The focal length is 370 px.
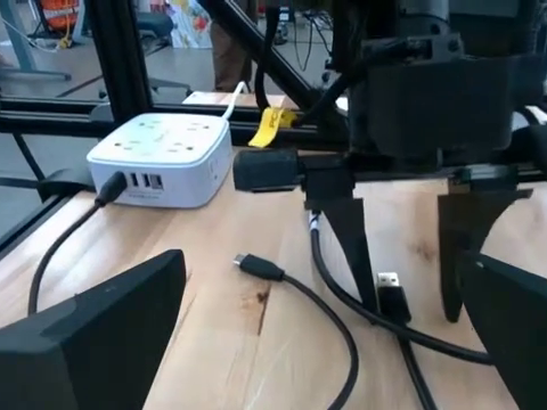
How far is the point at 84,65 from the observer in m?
3.226

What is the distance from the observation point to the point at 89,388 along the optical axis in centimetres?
6.5

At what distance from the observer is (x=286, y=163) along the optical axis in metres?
0.193

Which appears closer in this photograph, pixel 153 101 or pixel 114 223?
pixel 114 223

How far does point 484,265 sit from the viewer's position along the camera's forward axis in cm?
9.2

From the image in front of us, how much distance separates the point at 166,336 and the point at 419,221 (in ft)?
0.768

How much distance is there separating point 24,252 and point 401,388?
0.829 ft

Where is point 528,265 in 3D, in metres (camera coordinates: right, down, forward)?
(0.169, 0.040, 0.238)

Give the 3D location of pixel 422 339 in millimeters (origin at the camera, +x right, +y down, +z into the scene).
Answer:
(75, 68, 185)

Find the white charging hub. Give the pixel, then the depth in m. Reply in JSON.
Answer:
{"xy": [163, 160], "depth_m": 0.286}

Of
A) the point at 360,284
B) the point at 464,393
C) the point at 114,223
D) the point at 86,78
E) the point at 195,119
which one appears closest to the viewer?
the point at 464,393

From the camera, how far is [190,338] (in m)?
0.199

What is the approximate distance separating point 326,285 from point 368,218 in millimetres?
82

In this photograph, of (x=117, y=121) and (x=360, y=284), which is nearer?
(x=360, y=284)

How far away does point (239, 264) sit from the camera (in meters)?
0.241

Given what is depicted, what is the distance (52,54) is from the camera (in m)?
3.478

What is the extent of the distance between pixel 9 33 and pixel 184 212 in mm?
3728

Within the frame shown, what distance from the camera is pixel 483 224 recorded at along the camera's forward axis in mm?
190
